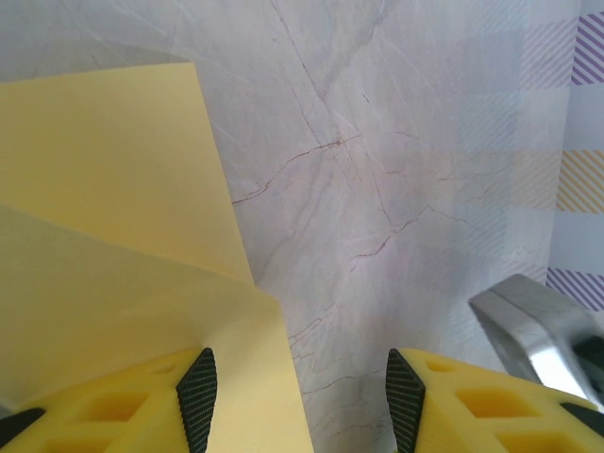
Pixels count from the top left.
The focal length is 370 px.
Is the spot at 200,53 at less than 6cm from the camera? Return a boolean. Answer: False
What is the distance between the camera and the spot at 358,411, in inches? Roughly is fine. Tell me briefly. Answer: Looking through the camera, the spot at 358,411 is about 6in away.
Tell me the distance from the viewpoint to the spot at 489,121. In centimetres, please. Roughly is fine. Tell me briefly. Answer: The spot at 489,121 has a depth from the camera of 25cm.
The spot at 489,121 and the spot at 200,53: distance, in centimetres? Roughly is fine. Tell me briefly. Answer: The distance from the spot at 489,121 to the spot at 200,53 is 22cm.
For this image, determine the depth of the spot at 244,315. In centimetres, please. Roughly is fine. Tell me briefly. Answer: The range from the camera to the spot at 244,315 is 11cm.
